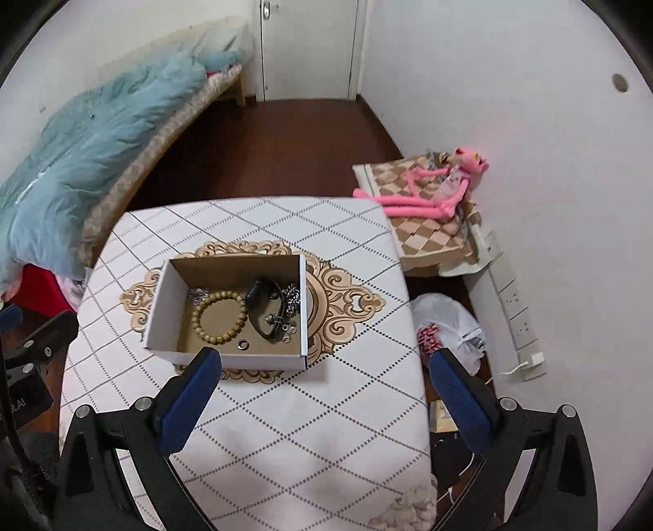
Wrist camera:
point (x=216, y=394) distance from viewpoint:
0.260 m
lens-to-point (x=352, y=468) distance:
0.222 m
depth to point (x=443, y=460):
0.505 m
distance from camera to point (x=423, y=404):
0.265 m
point (x=248, y=460) observed depth:
0.220 m
point (x=471, y=353) depth estimate:
0.597 m
lens-to-point (x=470, y=323) distance:
0.617 m
